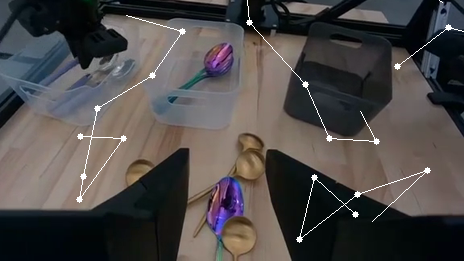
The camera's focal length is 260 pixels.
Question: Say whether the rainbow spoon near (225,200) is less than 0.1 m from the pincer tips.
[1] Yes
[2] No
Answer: 2

